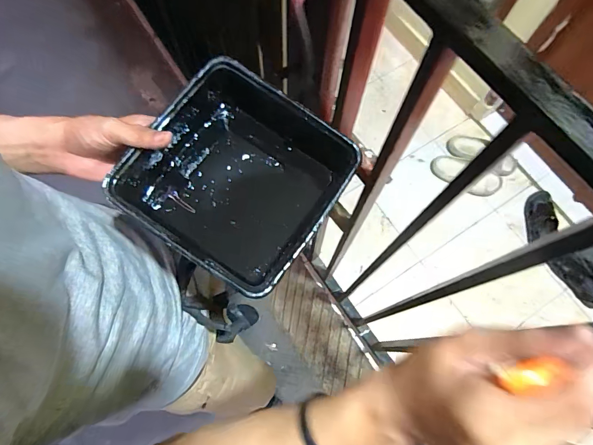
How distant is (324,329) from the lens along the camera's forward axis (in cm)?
145.0

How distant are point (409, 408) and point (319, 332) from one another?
49.60 inches

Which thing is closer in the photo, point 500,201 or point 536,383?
point 536,383

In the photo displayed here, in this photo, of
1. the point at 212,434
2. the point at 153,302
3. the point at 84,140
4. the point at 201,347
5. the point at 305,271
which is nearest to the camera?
the point at 212,434

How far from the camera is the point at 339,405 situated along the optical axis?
0.898 ft

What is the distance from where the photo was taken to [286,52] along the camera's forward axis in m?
0.547

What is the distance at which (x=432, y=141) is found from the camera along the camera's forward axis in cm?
167.7

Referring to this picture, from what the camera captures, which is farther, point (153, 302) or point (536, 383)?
point (153, 302)

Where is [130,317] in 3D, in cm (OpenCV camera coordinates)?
(-17.8, 10.1, 39.9)

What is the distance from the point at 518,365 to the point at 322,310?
1.286 metres

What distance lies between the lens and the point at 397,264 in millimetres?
1520

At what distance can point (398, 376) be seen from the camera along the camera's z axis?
0.251 meters

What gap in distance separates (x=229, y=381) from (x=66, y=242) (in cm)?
40.8

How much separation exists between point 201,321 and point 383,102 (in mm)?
1511

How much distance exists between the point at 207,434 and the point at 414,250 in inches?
52.55

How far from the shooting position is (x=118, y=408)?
0.420 metres

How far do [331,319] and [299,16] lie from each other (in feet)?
3.943

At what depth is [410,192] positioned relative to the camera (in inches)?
67.53

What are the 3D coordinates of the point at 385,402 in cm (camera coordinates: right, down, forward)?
(6.1, 12.2, 25.3)

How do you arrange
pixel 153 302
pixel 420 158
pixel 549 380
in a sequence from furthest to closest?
pixel 420 158 > pixel 153 302 > pixel 549 380

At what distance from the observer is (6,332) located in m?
0.232

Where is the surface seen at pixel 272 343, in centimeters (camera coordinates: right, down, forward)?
(-9.5, 48.3, 148.4)

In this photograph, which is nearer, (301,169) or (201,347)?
(301,169)
